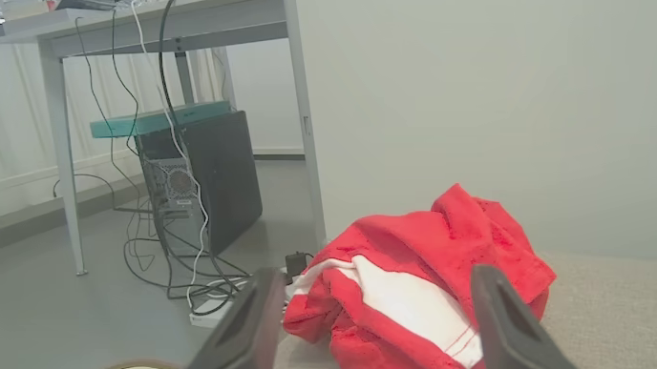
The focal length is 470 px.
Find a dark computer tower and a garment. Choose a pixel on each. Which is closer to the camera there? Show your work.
Dark computer tower: at (221, 167), depth ~ 144.0 cm
Garment: at (378, 294), depth ~ 28.2 cm
Comparison: 28.2 < 144.0
Answer: garment
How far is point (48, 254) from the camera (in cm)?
159.2
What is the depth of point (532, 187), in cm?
76.8
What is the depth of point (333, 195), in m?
0.90
